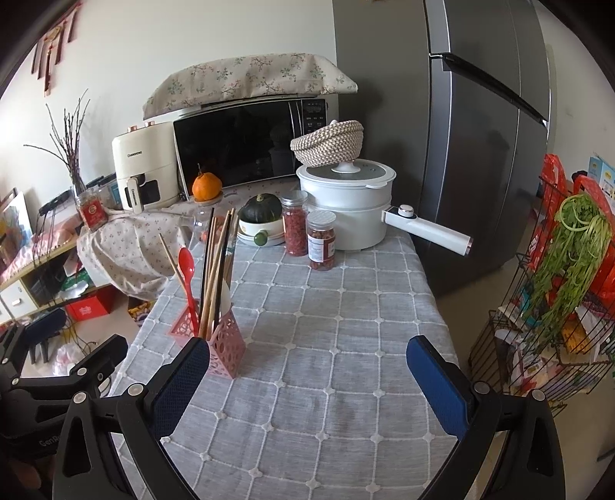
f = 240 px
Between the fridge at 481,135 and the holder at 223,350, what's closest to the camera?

Pretty sure it's the holder.

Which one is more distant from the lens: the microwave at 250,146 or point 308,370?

Looks like the microwave at 250,146.

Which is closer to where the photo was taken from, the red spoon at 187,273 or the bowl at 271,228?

Going with the red spoon.

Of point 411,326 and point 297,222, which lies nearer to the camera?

It looks like point 411,326 is nearer.

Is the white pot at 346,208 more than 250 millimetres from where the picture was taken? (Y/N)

Y

